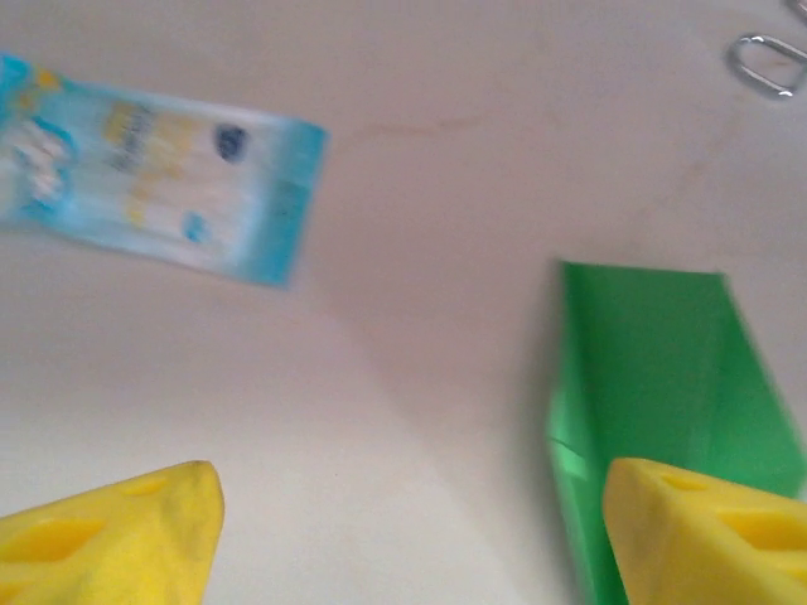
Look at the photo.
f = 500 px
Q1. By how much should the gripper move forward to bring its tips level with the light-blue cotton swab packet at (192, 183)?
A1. The forward offset of the light-blue cotton swab packet at (192, 183) from the gripper's fingertips along the tool axis is 182 mm.

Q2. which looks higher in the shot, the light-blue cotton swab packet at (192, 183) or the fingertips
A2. In the shot, the light-blue cotton swab packet at (192, 183) appears higher than the fingertips.

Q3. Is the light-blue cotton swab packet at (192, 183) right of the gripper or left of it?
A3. The light-blue cotton swab packet at (192, 183) is positioned to the gripper's left.

